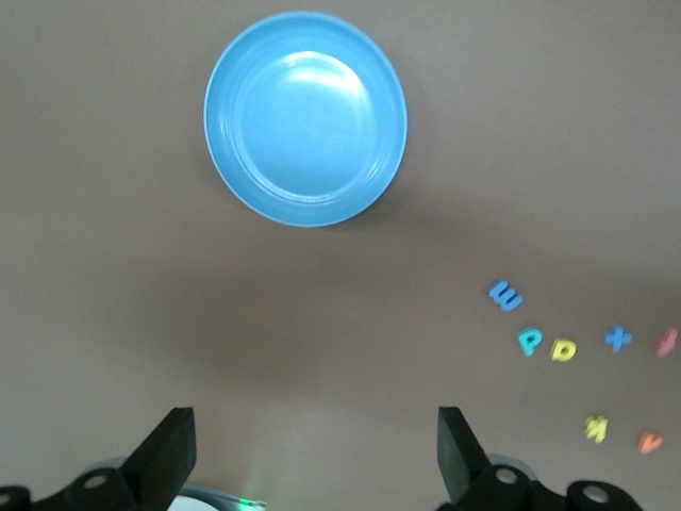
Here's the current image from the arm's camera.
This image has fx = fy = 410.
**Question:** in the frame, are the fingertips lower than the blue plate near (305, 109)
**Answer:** yes

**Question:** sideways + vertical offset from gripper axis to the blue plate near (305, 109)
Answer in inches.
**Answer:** left: 1.1; up: 7.4

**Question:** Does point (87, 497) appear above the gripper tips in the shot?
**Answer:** no

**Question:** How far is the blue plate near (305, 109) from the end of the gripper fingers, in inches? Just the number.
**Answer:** 12.6

